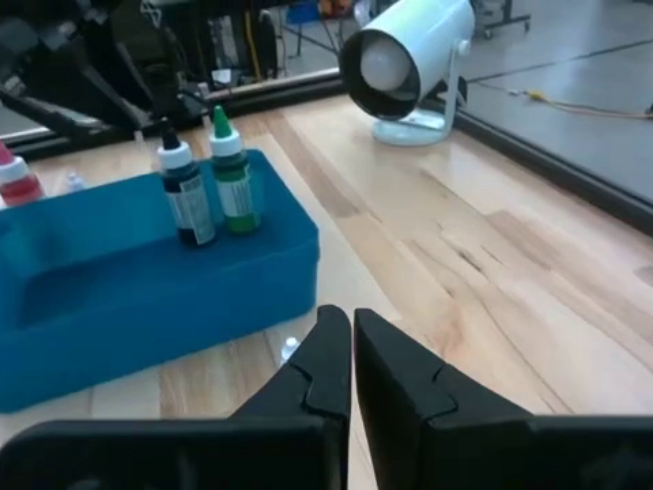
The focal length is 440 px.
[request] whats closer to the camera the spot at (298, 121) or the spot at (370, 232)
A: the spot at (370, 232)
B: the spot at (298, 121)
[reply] A
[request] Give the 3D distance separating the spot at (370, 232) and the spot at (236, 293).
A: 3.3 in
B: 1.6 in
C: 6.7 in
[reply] C
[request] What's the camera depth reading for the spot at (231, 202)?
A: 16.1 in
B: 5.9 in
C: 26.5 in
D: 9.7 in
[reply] A
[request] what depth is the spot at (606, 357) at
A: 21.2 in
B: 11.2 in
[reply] B
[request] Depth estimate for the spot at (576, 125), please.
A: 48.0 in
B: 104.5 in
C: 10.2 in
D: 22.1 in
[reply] B
